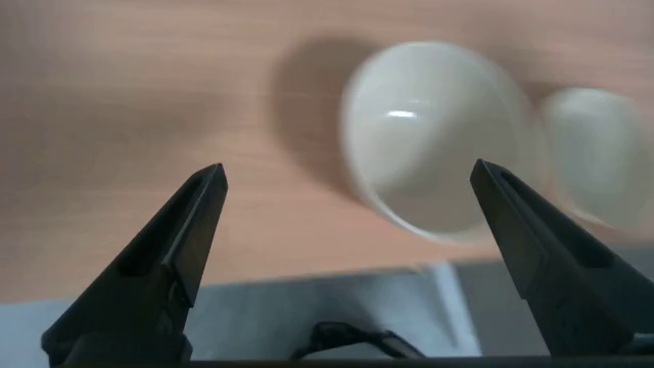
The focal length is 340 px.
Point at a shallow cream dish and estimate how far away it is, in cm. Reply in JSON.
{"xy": [600, 154], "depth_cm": 35.4}
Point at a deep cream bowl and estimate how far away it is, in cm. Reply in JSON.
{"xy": [433, 138], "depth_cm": 30.3}
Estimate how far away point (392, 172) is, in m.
0.30
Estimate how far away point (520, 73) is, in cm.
36.4
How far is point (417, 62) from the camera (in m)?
0.27
